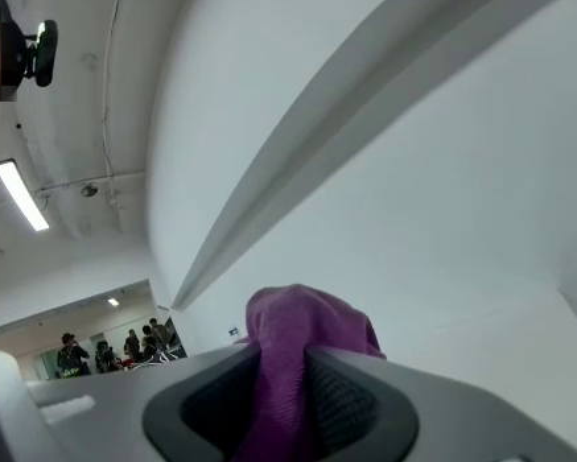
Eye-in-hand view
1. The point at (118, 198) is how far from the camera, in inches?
90.6 in
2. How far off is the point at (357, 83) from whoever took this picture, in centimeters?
47.9 cm
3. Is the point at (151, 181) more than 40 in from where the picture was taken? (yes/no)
Yes
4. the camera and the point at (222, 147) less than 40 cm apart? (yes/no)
No
